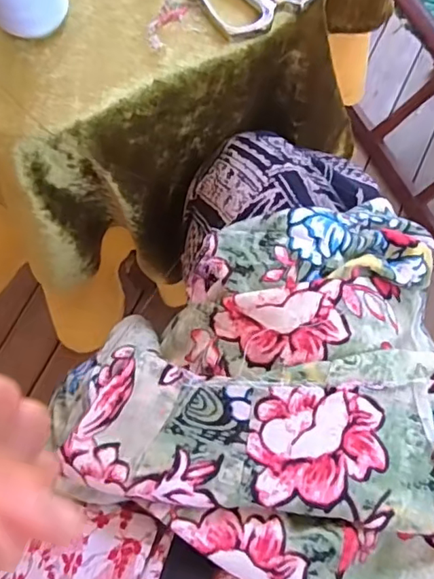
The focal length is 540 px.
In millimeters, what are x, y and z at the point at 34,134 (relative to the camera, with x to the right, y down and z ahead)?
(-120, -102, 349)

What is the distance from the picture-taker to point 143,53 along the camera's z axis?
0.356 m

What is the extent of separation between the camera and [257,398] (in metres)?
0.329

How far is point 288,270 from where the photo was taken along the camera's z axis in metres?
0.348

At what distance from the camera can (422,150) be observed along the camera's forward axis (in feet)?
3.136

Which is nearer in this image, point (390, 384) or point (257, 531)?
point (257, 531)

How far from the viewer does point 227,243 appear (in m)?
0.352

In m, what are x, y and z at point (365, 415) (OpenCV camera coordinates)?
(0.089, 0.075, 0.327)

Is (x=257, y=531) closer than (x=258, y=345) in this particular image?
Yes

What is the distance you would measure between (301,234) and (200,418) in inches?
5.31

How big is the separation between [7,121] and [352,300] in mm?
251

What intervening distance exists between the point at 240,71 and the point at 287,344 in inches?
7.57

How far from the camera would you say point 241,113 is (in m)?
0.419

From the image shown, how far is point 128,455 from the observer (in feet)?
1.089

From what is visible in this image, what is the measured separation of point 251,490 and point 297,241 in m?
0.155

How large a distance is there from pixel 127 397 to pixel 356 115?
2.488 feet

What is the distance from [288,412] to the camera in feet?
1.071

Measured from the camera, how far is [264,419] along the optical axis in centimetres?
32.7

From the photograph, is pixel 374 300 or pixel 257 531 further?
pixel 374 300

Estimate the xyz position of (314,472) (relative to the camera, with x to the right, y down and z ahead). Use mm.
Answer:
(55, 103, 310)

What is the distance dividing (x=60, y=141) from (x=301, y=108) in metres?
0.208
